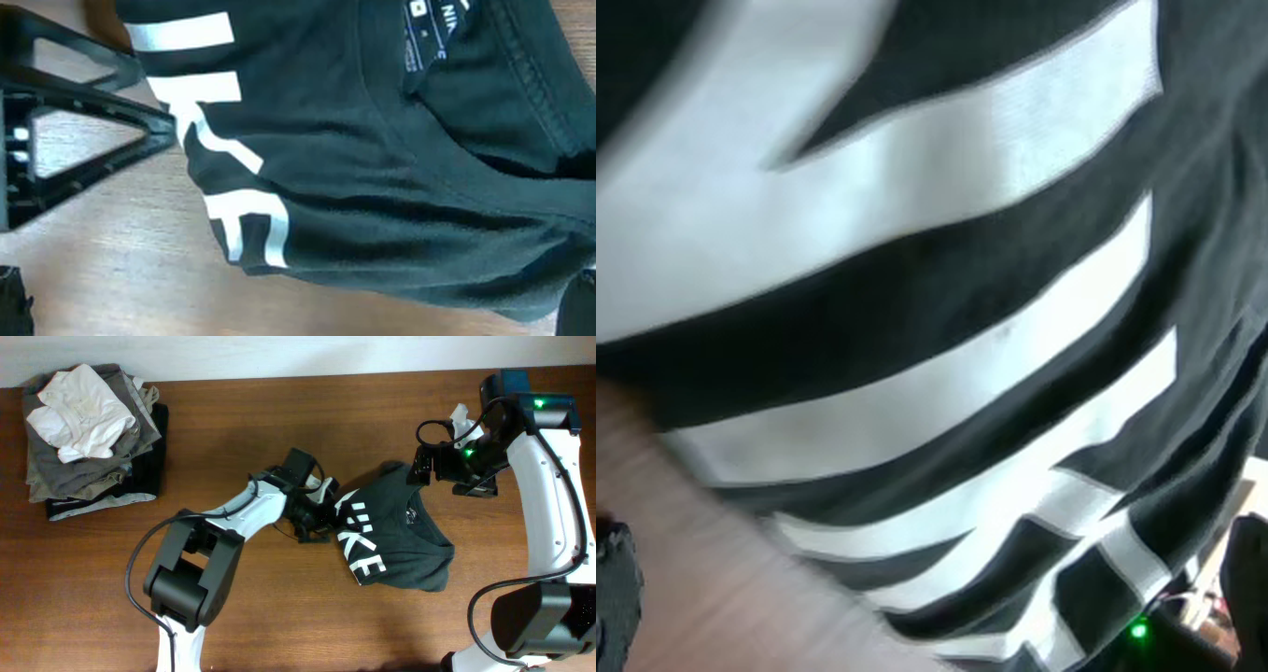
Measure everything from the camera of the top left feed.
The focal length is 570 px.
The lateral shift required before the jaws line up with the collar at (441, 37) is 6.5 centimeters to the right.
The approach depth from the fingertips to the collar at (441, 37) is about 17.0 centimeters.
